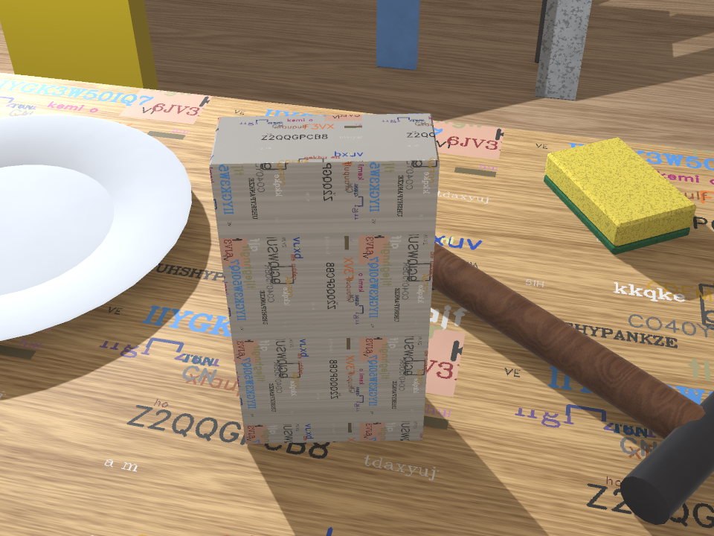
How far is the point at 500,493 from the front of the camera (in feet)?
1.478

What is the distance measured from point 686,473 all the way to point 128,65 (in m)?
1.825

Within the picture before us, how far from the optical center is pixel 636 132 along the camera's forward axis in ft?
7.896

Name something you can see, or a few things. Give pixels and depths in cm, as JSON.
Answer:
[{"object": "sponge", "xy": [618, 195], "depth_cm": 60.1}]

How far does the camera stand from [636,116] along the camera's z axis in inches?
97.15

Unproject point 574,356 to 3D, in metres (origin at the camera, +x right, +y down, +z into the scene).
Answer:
(0.117, 0.048, 0.493)

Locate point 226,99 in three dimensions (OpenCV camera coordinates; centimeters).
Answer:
(-10.7, -13.9, 75.0)

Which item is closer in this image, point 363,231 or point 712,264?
point 363,231

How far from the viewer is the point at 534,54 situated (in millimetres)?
2747

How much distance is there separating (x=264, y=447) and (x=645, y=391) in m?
0.199

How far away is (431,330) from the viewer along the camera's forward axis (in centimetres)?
53.9

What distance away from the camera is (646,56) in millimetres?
2735

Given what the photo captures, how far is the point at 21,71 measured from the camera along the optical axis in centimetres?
211.3

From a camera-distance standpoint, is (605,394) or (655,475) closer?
(655,475)

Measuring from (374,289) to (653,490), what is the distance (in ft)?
0.528

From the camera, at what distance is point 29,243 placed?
0.599m

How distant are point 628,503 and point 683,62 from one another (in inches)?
99.03

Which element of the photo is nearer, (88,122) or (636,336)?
(636,336)
